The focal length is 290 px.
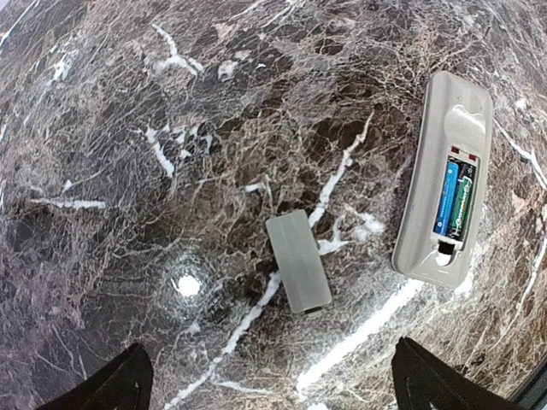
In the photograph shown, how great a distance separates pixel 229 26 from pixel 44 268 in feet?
0.767

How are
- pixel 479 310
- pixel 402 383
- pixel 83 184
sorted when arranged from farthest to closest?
pixel 83 184, pixel 479 310, pixel 402 383

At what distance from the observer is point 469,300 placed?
15.3 cm

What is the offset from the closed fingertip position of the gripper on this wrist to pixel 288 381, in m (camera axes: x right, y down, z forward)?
(0.011, 0.056, 0.068)

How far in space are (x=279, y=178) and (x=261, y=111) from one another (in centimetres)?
4.4

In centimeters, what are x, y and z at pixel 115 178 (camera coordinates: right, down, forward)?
(-10.2, -1.8, 18.1)

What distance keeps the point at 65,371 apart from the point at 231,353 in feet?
0.498

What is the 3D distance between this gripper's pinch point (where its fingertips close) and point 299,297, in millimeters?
65

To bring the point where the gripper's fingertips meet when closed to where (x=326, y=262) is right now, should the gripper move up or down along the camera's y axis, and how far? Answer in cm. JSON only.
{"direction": "up", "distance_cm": 2.1}

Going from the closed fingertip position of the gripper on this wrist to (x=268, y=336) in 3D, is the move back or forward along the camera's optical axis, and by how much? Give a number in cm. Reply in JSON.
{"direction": "forward", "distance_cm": 7.2}

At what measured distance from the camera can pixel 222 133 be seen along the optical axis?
0.579 ft

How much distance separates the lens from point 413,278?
0.144 m

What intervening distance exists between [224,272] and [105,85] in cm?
16.5

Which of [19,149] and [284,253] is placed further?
[19,149]

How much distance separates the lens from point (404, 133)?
0.545 ft

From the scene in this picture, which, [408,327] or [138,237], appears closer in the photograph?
[408,327]

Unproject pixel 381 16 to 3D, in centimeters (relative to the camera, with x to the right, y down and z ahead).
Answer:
(8.5, -13.9, 17.3)

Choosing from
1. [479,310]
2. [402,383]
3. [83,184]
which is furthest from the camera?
[83,184]

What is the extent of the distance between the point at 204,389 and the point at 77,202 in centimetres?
15.8

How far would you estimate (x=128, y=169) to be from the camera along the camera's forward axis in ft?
0.594

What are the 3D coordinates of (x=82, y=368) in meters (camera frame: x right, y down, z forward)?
(-0.144, 0.127, 0.174)

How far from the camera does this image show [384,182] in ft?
0.542

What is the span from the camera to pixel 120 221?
0.587 ft

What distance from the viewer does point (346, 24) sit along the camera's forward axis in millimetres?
175

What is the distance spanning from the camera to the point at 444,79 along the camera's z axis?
0.148 meters

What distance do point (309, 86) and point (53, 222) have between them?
0.211 meters

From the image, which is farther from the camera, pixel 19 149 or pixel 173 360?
pixel 19 149
